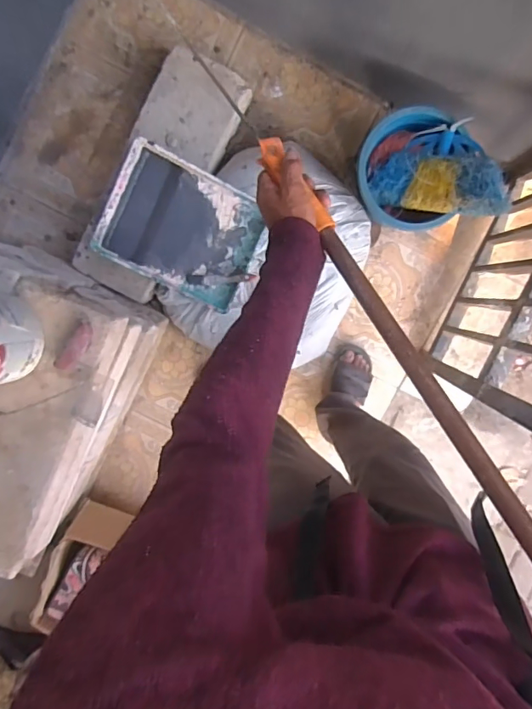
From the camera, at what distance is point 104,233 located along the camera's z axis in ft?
3.889

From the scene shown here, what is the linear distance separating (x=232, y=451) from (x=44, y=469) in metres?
0.789

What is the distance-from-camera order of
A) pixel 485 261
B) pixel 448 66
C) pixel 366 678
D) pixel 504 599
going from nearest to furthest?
pixel 366 678, pixel 504 599, pixel 448 66, pixel 485 261

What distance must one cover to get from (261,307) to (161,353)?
984 millimetres

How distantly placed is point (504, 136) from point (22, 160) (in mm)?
1218

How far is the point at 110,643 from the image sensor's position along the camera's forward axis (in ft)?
0.615

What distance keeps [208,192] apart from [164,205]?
11.6 centimetres

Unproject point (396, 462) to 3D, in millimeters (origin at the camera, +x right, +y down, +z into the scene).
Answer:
(227, 188, 815)

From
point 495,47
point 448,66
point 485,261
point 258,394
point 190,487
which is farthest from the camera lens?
point 485,261

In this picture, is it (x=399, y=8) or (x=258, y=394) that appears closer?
(x=258, y=394)

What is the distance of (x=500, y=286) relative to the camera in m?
1.281

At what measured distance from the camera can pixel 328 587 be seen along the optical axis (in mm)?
416

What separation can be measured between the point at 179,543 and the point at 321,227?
37.9 cm

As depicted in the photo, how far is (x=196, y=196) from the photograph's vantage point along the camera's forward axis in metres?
1.173

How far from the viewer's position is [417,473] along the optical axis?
0.777 metres

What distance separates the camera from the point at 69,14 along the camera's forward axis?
1270 mm

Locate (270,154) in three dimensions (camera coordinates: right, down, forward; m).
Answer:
(0.006, -0.234, 0.562)

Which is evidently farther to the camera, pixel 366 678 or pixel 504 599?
pixel 504 599

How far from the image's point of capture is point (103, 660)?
0.180m

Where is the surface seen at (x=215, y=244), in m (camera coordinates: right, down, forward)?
(-0.125, -0.273, 1.200)

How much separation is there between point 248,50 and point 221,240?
51.8 cm

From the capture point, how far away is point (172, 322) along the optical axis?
132.5cm

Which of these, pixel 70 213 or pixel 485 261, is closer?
pixel 485 261
